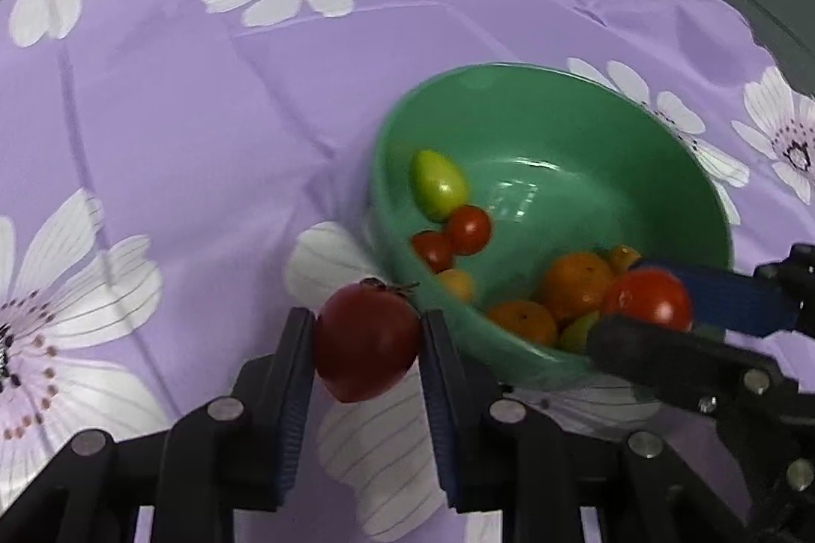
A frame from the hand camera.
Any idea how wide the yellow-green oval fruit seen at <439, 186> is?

0.033 m.

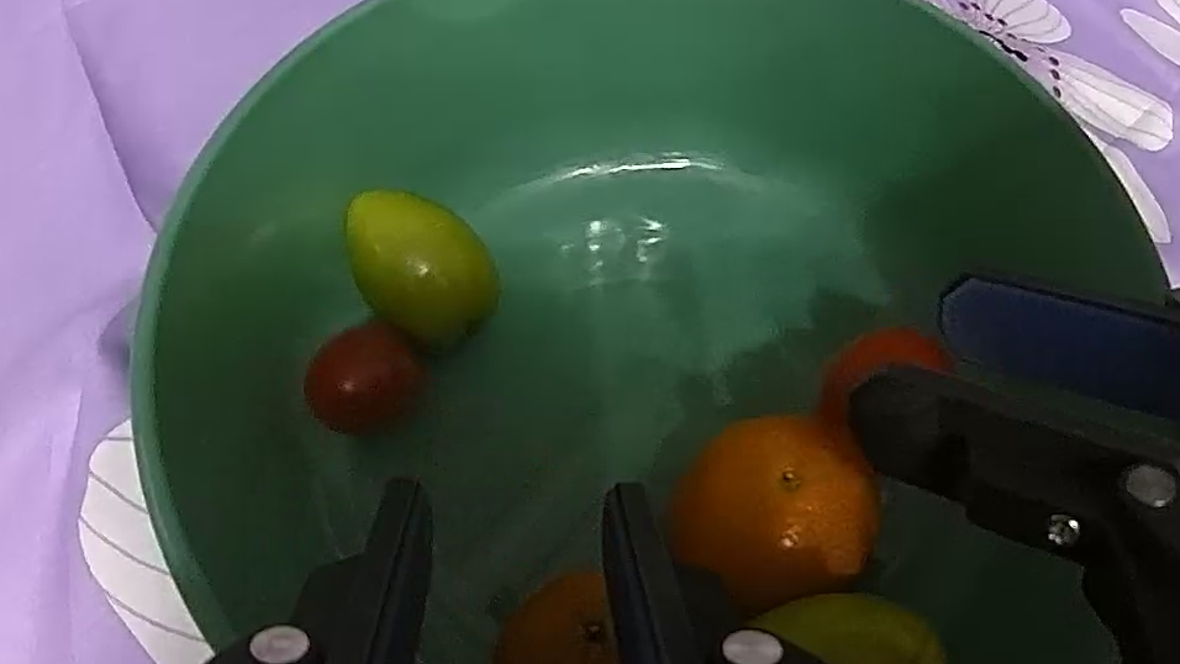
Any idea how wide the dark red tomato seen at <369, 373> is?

0.029 m.

